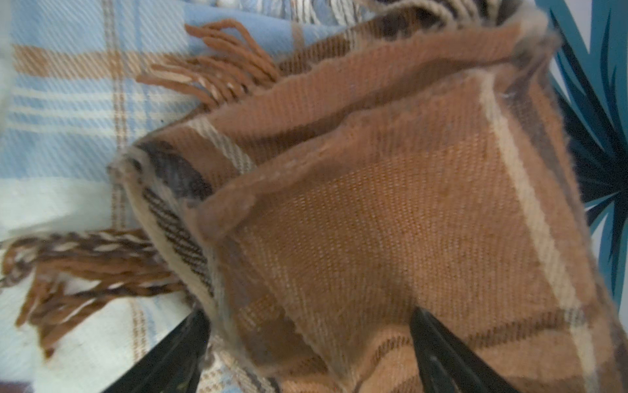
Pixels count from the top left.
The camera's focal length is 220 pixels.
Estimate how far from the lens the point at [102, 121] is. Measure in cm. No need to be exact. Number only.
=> 10
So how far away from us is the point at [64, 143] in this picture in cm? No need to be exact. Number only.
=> 10
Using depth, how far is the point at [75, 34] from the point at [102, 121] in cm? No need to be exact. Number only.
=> 4
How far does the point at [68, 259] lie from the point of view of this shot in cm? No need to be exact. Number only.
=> 10
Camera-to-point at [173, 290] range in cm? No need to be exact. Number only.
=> 10
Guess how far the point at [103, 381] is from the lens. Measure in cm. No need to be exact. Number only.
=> 10
